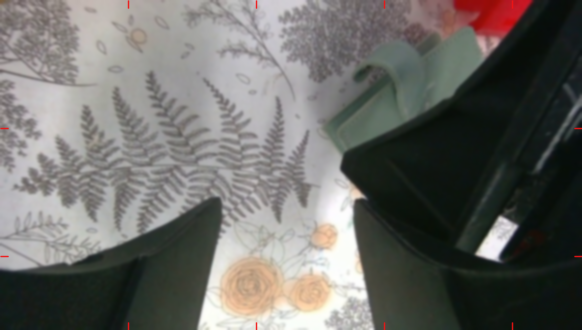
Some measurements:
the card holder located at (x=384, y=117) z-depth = 176 millimeters
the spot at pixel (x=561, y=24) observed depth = 72 millimeters
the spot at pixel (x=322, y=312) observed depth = 204 millimeters
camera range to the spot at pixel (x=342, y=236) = 202 millimeters
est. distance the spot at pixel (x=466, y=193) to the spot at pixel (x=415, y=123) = 31 millimeters
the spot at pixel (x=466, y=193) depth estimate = 99 millimeters
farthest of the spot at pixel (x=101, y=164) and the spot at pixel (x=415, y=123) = the spot at pixel (x=101, y=164)
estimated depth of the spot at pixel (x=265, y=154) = 181 millimeters
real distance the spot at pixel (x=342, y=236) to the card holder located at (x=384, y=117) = 84 millimeters
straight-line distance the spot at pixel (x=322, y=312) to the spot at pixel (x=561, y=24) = 194 millimeters
